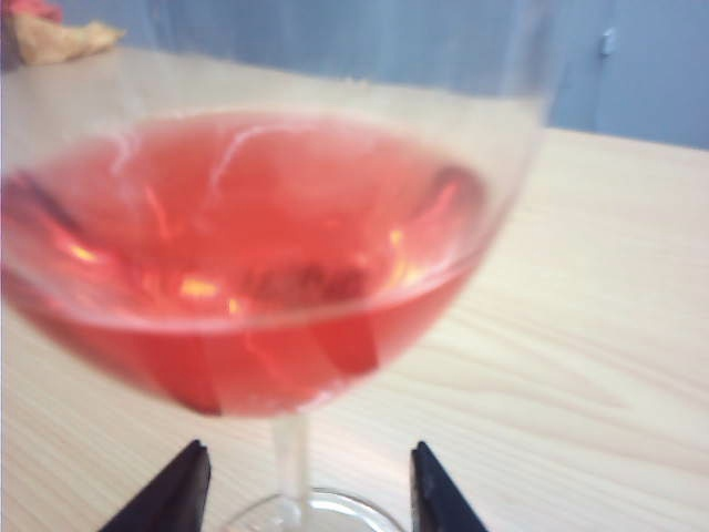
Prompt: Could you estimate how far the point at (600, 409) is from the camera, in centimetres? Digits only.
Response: 20.7

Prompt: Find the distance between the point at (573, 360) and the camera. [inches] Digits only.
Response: 9.1

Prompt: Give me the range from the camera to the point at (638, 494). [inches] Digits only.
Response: 6.9

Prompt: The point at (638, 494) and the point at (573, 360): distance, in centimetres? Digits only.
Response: 6.7

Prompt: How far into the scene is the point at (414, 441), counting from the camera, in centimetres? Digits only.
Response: 19.4

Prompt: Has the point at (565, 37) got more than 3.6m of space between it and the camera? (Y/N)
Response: N

